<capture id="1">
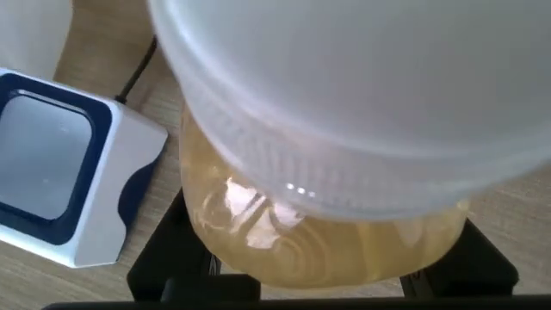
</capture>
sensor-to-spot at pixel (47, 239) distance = 6in
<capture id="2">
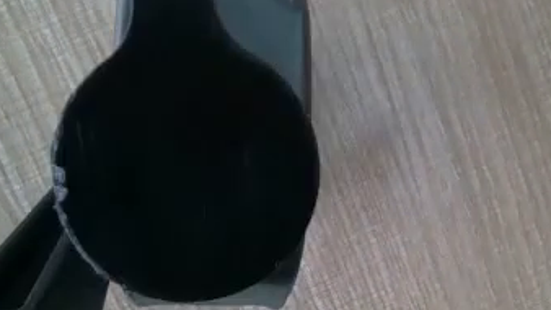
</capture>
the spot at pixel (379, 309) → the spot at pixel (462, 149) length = 3in
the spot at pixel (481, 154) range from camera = 8in
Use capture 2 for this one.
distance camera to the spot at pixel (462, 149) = 8in
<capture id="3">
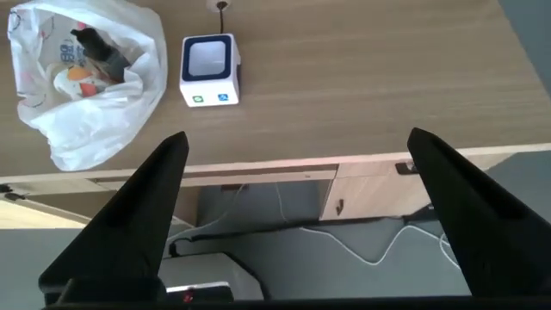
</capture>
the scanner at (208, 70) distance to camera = 19in
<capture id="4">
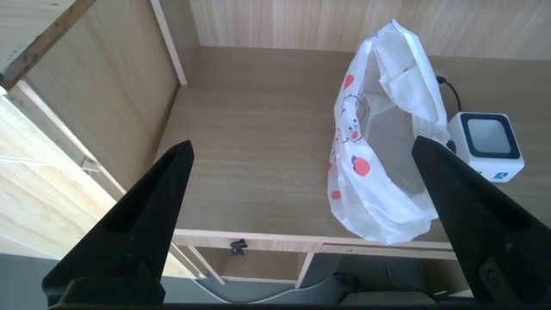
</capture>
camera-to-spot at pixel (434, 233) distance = 18in
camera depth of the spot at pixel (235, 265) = 40in
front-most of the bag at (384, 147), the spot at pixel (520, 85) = the bag at (384, 147)
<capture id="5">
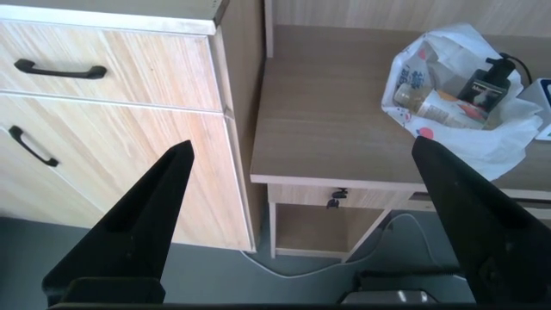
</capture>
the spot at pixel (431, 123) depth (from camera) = 19in
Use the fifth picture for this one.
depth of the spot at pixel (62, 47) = 15in
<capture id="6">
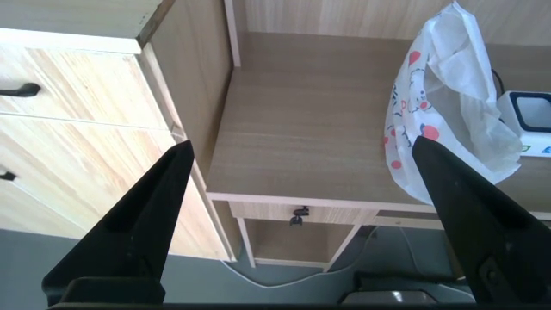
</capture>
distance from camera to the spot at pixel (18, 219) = 38in
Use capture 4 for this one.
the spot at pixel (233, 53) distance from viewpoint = 28in
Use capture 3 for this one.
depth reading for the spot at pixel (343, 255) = 42in
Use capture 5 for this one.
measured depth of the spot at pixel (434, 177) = 5in
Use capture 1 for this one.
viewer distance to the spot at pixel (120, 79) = 10in
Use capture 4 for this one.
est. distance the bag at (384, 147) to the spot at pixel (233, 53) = 17in
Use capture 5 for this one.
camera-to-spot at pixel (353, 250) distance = 38in
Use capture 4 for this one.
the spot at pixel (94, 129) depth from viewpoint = 16in
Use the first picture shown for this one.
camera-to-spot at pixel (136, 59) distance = 10in
